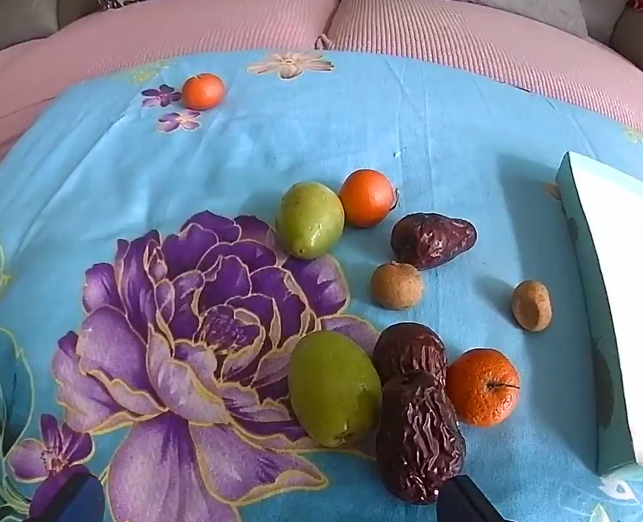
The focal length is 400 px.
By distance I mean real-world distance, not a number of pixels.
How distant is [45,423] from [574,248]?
1.152 ft

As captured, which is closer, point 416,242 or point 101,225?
point 416,242

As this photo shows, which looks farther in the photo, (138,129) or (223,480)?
(138,129)

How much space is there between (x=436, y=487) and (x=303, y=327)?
0.338 ft

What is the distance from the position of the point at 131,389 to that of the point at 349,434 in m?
0.110

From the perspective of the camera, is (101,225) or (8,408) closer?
(8,408)

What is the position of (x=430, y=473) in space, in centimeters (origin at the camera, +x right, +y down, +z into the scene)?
(4.5, 7.8, 13.4)

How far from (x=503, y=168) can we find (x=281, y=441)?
10.55 inches

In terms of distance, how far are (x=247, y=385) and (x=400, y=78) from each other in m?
0.346

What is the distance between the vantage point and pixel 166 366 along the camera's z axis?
0.603 ft

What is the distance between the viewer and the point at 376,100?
13.88 inches

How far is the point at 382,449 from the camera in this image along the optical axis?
142mm

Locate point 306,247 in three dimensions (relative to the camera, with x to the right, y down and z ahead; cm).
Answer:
(-0.8, -0.7, 21.3)

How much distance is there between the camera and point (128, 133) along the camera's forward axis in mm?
321

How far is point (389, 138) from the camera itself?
314 mm

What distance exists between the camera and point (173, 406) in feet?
0.562

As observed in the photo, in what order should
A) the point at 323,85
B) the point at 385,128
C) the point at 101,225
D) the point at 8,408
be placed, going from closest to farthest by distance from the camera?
the point at 8,408
the point at 101,225
the point at 385,128
the point at 323,85

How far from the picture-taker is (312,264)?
0.748 feet

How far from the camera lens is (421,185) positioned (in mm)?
278

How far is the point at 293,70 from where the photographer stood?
38.9 cm

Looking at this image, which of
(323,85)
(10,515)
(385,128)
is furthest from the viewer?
(323,85)

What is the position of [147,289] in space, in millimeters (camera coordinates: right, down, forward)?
(-98, 14, 212)

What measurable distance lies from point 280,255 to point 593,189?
0.239 m
